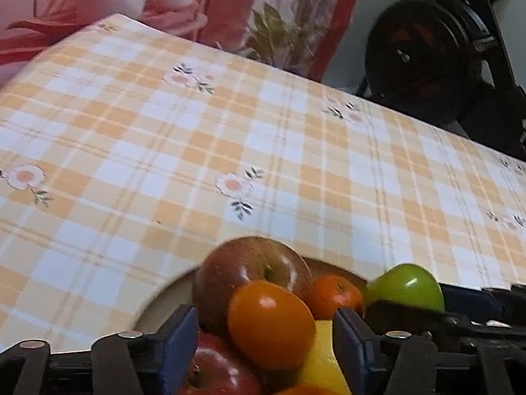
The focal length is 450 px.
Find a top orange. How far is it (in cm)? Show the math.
Position in the image: (271, 325)
Endpoints: (251, 362), (287, 289)
Apparent size = sqrt((287 - 251)^2 + (362 - 289)^2) = 81 px
True size: about 3.5 cm
Depth = focal length * true size / apparent size = 450 * 3.5 / 81 = 19.4 cm
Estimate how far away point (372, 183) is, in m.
0.427
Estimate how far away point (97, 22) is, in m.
0.545
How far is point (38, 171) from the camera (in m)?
0.311
